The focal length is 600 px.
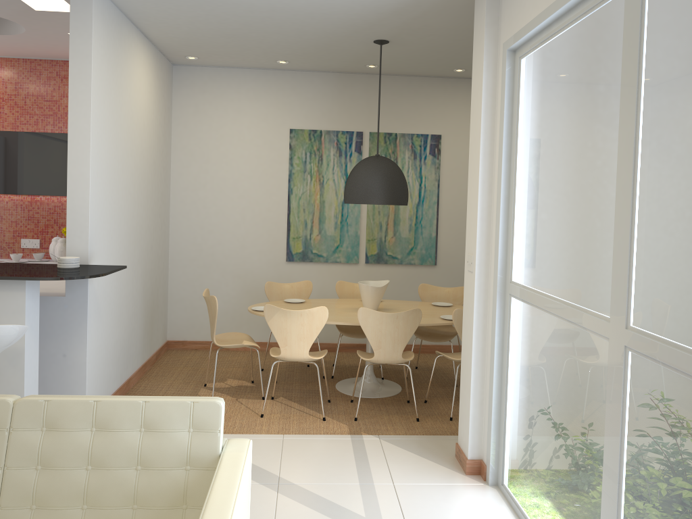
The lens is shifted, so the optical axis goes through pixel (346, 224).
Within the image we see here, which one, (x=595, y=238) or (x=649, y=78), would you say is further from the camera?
(x=595, y=238)

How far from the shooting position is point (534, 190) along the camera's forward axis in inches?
128

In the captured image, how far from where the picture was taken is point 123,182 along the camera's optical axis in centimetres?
499

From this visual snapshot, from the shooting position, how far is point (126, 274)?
514cm

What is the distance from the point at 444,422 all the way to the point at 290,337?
4.58 ft

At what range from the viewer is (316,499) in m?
3.43

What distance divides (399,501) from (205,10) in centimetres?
380

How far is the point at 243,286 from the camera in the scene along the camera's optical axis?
6.80 metres

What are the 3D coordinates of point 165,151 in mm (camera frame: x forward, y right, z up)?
(6439, -1938, 787)

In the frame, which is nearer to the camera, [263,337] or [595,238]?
[595,238]

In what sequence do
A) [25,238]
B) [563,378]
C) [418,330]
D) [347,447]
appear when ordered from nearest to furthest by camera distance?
[563,378]
[347,447]
[418,330]
[25,238]

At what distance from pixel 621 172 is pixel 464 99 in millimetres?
4731

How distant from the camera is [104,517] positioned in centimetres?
218

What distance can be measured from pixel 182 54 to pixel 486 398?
4.55 m

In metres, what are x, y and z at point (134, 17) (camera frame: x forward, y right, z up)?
(4.99, -1.76, 1.72)

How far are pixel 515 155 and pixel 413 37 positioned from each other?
86.6 inches

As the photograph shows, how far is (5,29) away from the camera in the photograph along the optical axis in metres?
5.66

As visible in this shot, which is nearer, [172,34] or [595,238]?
[595,238]

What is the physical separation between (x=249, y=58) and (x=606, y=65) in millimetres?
4459

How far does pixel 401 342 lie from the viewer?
4.73m

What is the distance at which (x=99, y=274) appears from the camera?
3.75 metres

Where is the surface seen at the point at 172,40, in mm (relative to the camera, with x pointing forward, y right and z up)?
(5676, -1645, 1739)

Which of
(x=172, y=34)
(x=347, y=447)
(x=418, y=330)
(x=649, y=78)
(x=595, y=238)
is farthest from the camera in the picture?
(x=418, y=330)
